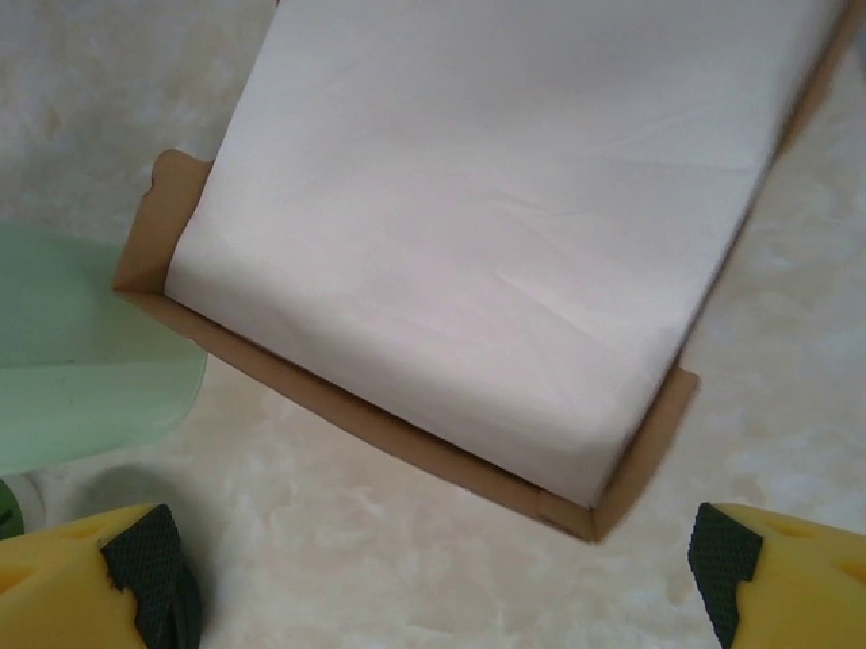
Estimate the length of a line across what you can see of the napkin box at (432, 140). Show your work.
True span ≈ 20.3 cm
Edge pixels: (256, 63), (719, 268)
Span in pixels = √((719 − 256)² + (268 − 63)²) = 506 px
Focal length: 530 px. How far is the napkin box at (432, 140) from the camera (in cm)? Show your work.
Depth = focal length × true span ÷ span in pixels = 530 × 20.3 ÷ 506 = 21.3 cm
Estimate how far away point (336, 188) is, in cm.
21.8
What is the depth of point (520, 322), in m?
0.199
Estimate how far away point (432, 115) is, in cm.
20.9
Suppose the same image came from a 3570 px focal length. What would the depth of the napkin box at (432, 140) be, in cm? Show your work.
Depth = focal length × true span ÷ span in pixels = 3570 × 20.3 ÷ 506 = 143.2 cm
